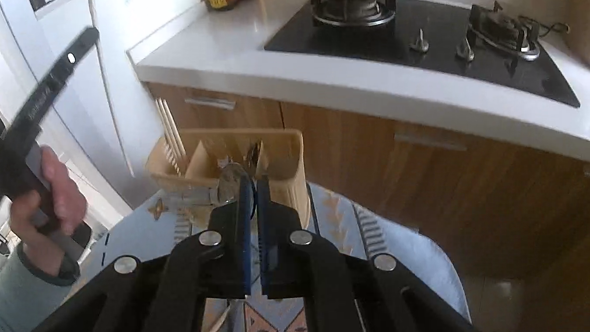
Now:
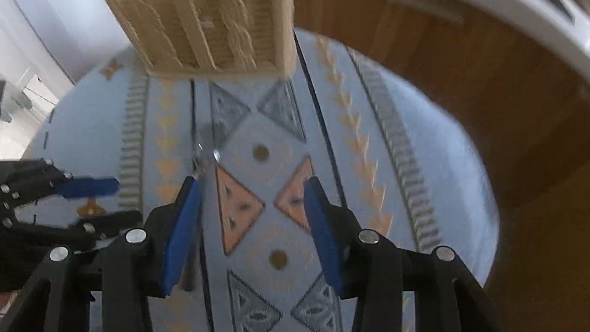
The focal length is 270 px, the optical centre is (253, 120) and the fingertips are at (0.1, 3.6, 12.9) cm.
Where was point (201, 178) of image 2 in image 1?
[232, 311]
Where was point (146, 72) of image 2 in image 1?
[189, 221]
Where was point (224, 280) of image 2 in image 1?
out of view
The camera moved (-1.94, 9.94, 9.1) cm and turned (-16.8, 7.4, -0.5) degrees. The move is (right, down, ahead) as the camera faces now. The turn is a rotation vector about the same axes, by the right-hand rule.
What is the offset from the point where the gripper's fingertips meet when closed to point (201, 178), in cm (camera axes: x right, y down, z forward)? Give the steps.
Match in image 1: (232, 311)
Lens distortion: too large to triangulate
Depth by eye ≈ 25.3 cm
Right of the camera ≈ -5.0 cm
Down from the camera ≈ 5.6 cm
Offset = (right, down, depth) - fingertips = (-5.0, 5.6, 25.3) - (0.1, 3.6, 12.9) = (-5.1, 2.0, 12.4) cm
Would the fingertips close on that exact spot? no
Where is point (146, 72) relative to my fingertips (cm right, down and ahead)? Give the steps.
Match in image 1: (189, 221)
Lens distortion: too large to triangulate
Depth by eye ≈ 32.8 cm
Right of the camera ≈ -13.8 cm
Down from the camera ≈ -6.2 cm
Offset = (right, down, depth) - fingertips = (-13.8, -6.2, 32.8) - (0.1, 3.6, 12.9) = (-13.9, -9.8, 19.9) cm
Would the fingertips close on that exact spot? no
